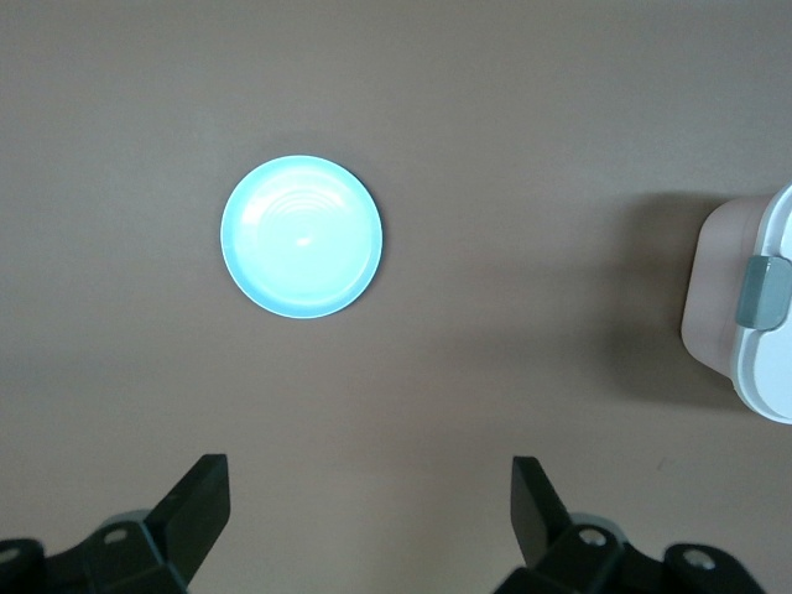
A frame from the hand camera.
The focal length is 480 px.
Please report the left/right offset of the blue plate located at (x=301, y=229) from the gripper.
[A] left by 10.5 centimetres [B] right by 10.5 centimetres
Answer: [A]
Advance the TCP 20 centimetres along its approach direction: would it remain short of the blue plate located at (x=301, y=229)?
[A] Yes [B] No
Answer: [A]
